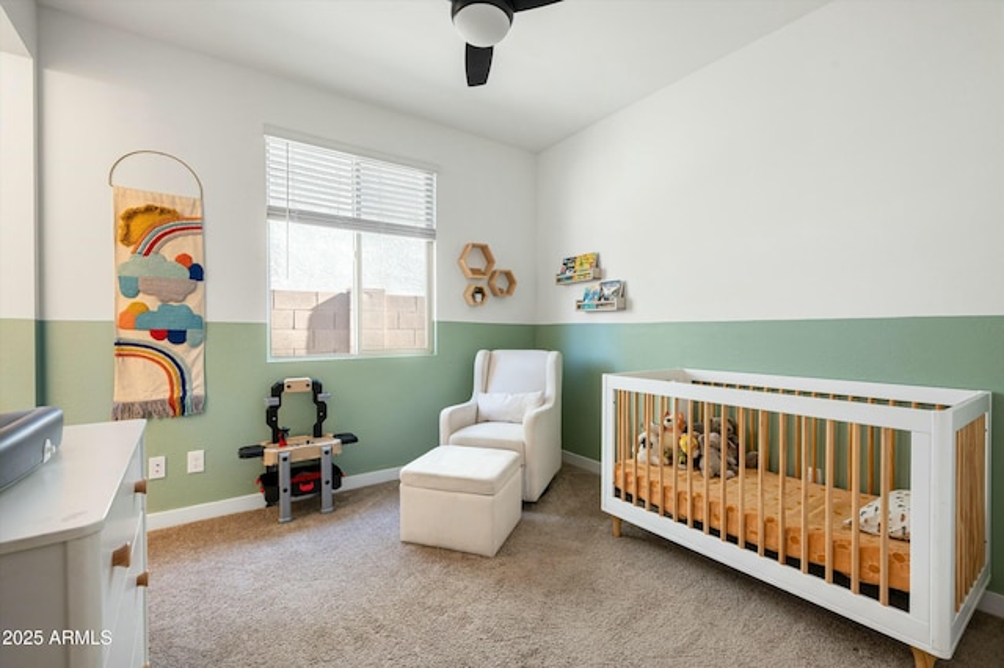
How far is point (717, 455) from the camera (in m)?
2.176
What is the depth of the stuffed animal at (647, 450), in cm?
226.2
